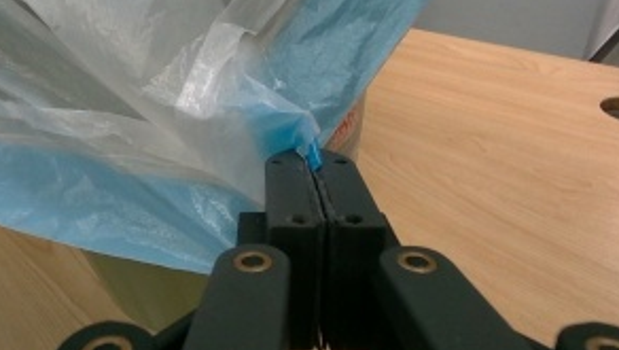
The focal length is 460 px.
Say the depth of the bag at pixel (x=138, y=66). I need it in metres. roughly 0.139 metres
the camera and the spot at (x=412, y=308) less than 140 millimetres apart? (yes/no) yes
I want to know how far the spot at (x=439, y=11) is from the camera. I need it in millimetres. roughly 1885 millimetres
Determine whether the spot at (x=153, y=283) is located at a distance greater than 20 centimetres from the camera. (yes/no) yes
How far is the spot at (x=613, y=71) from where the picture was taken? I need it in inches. roughly 18.9 inches
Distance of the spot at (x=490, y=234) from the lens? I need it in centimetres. roughly 30.6 centimetres
